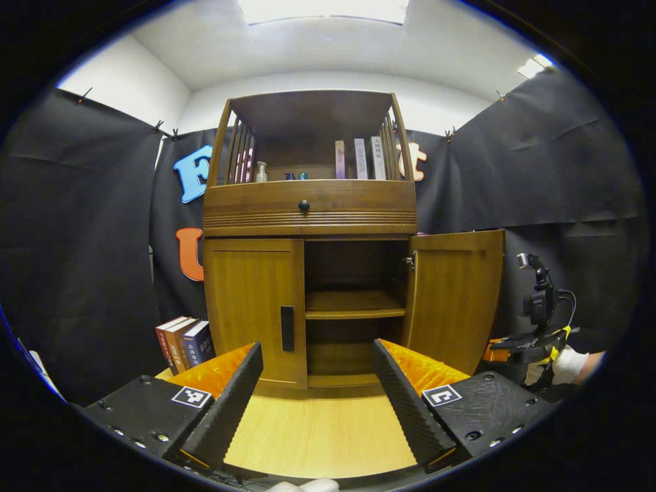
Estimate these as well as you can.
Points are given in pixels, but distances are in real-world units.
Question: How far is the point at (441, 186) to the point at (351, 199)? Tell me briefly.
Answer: That's roughly 33.0 inches.

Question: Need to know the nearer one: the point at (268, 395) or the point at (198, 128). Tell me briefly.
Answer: the point at (268, 395)

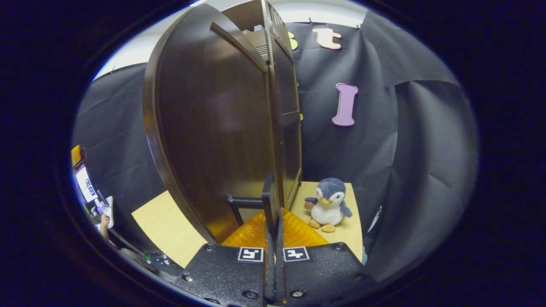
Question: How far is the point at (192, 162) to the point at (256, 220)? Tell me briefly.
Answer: That's roughly 3.3 inches.

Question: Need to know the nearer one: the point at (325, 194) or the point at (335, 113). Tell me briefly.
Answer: the point at (325, 194)

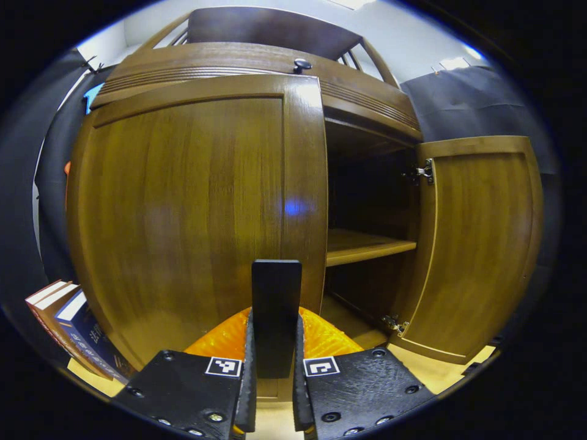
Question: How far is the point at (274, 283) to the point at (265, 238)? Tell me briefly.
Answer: That's roughly 1.8 inches.

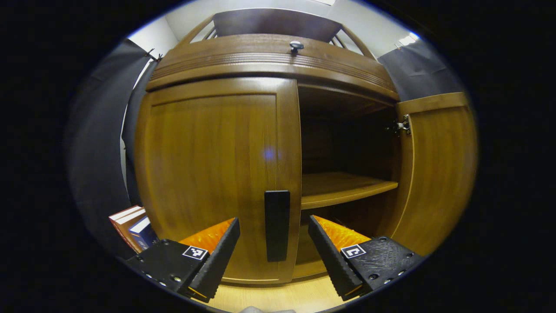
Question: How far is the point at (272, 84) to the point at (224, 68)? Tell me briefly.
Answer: That's roughly 3.2 inches.

